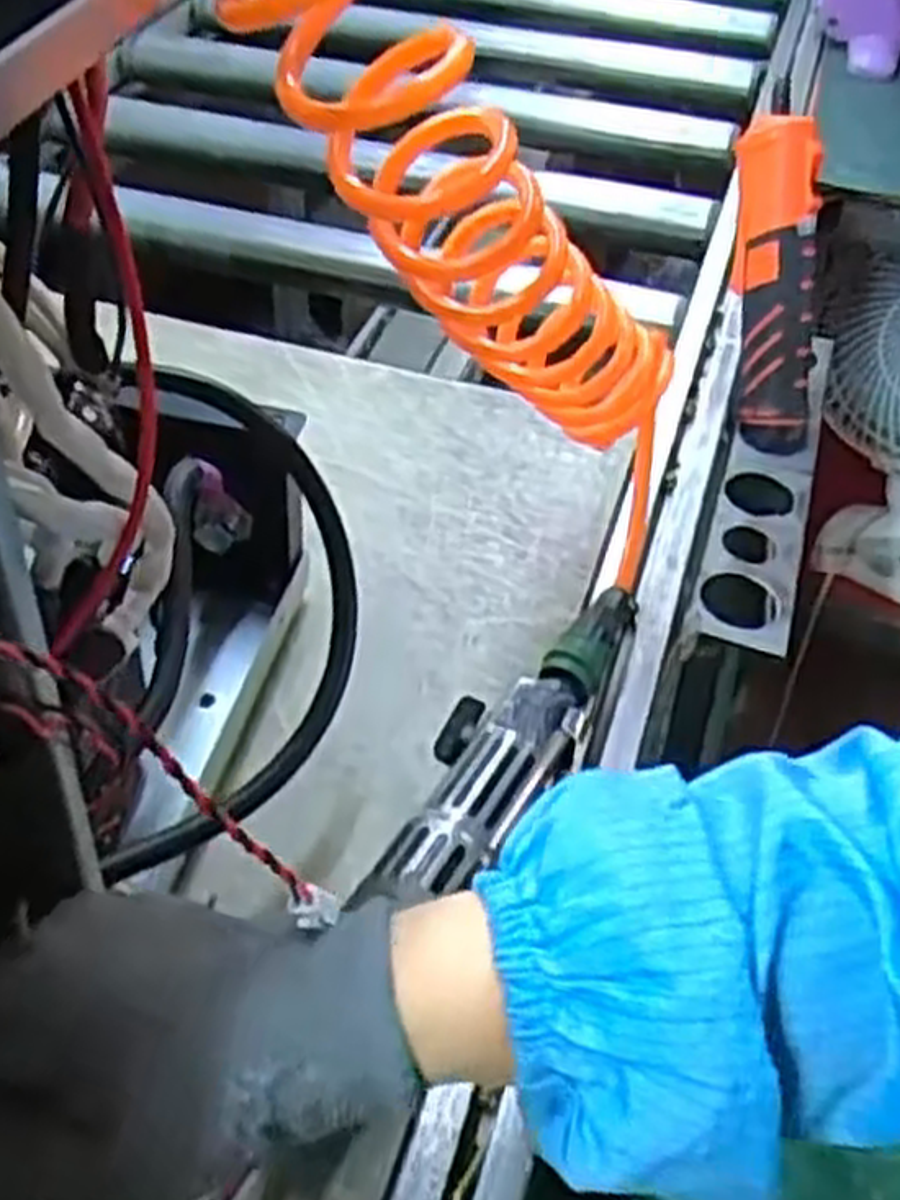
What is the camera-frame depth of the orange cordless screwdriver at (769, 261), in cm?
72.6
